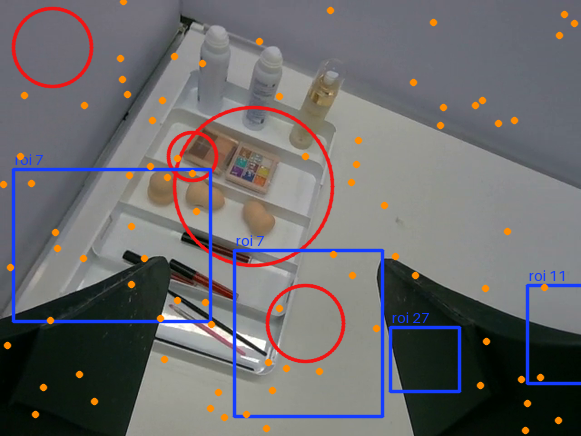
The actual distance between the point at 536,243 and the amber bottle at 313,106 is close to 51.6 cm.
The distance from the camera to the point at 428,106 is 75.9 cm.
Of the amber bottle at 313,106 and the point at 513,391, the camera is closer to the point at 513,391.
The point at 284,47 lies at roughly 72.7 cm from the camera.
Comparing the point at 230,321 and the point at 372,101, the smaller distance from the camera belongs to the point at 230,321.
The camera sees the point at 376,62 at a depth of 70.2 cm.
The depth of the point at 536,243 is 68.3 cm.
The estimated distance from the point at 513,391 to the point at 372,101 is 76.8 cm.
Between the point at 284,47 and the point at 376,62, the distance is 19.1 cm.
